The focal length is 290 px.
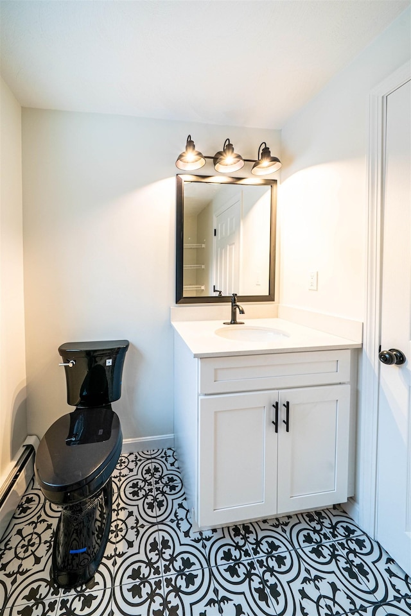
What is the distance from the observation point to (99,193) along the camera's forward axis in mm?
1805

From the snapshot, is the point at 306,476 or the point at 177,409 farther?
the point at 177,409

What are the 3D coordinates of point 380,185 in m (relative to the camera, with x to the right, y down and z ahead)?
(0.74, -0.52, 1.23)

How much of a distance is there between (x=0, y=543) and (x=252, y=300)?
1814 mm

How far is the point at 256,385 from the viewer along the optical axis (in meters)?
1.27

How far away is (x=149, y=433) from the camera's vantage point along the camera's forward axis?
199 centimetres

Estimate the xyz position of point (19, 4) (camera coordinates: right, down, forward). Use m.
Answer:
(-0.70, -1.14, 1.09)

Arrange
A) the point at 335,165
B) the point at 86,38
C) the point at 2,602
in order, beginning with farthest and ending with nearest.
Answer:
1. the point at 335,165
2. the point at 86,38
3. the point at 2,602

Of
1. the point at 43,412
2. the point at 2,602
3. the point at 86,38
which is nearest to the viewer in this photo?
the point at 2,602

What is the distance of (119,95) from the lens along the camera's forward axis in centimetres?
162

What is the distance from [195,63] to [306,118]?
0.73 m

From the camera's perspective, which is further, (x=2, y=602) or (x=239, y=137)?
(x=239, y=137)

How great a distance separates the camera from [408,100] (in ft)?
3.62

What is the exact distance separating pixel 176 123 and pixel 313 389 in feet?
5.85

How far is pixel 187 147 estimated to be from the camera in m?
1.75

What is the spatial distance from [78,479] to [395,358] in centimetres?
131

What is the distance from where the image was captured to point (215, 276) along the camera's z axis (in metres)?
1.96

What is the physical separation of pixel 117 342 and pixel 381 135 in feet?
5.55

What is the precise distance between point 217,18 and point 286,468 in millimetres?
1902

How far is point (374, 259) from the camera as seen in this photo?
1266 millimetres

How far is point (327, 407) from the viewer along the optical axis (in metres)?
1.35

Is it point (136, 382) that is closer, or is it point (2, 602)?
point (2, 602)

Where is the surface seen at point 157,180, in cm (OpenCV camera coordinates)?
(-31, -82, 186)
